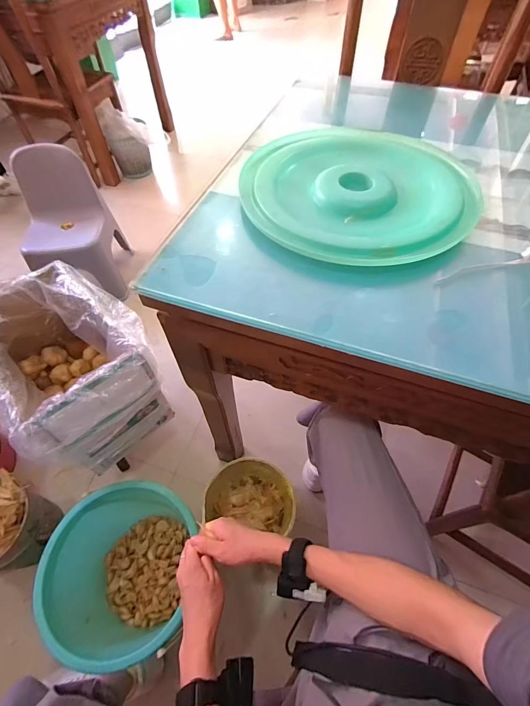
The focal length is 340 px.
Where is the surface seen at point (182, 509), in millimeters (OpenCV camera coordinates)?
(-183, 349, 754)

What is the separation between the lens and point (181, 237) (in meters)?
0.503

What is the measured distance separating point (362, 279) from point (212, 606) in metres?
0.498

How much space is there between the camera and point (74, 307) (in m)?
0.767

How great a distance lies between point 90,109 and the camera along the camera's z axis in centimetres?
162.8

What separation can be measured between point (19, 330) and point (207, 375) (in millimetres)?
555

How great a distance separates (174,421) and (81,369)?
35.4 cm

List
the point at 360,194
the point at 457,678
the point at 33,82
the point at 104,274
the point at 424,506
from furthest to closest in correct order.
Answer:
the point at 33,82
the point at 104,274
the point at 424,506
the point at 360,194
the point at 457,678

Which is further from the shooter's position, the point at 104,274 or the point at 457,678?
the point at 104,274

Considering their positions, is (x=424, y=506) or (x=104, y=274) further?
(x=104, y=274)

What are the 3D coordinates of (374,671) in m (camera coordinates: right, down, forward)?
(0.132, 0.383, 0.407)

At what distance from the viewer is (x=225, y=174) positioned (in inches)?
23.21

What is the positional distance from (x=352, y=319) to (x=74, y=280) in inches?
28.22

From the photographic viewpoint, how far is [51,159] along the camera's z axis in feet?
4.013

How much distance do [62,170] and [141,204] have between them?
84.6cm

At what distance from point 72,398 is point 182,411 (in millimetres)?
553

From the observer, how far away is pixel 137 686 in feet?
2.261

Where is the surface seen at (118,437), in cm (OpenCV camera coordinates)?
(-33.3, 19.2, 76.9)

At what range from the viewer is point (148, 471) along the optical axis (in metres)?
1.032

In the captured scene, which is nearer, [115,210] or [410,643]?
[410,643]

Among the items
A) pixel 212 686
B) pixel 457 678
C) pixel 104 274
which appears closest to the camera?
pixel 457 678

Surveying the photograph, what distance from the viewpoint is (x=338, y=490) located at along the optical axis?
0.534 meters

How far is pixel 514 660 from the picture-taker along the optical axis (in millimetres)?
256
